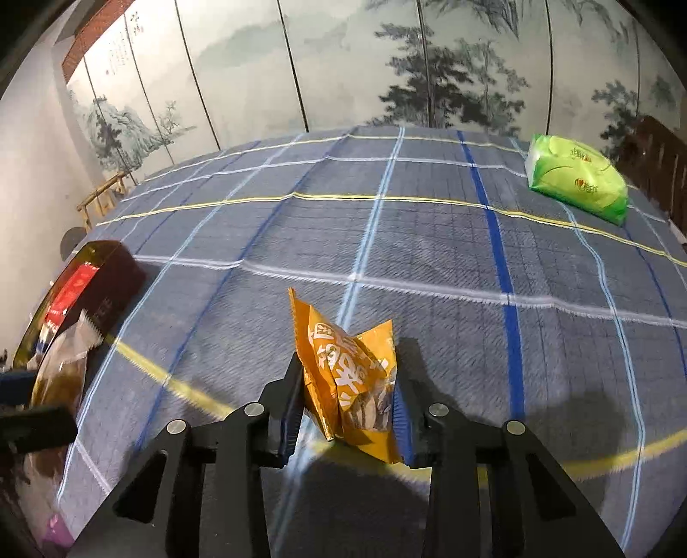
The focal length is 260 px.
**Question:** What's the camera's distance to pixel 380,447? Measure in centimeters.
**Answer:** Somewhere near 8.6 centimeters.

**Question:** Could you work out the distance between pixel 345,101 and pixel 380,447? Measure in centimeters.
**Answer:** ~105.8 centimeters

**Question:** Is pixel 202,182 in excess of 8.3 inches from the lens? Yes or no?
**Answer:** yes

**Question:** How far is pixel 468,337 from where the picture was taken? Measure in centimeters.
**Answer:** 13.7 centimeters.

